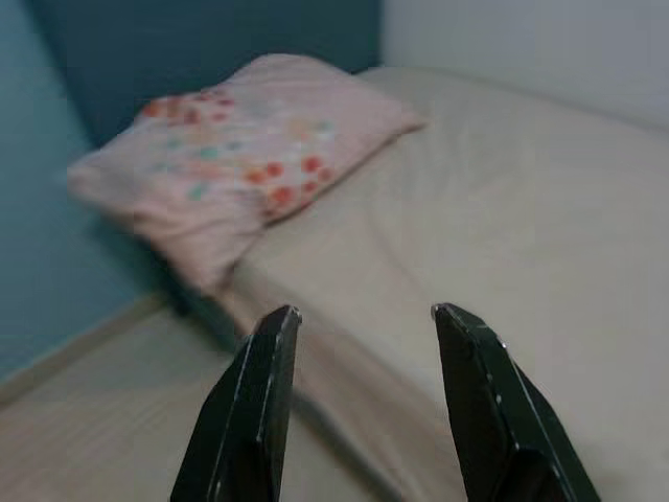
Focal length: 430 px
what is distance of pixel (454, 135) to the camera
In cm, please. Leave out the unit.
90.7
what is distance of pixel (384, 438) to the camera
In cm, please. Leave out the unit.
55.4
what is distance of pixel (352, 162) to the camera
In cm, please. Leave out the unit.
81.0
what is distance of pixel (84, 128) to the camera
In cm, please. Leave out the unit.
85.4
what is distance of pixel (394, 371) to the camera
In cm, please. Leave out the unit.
51.6
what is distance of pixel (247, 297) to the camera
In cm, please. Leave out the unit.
67.6
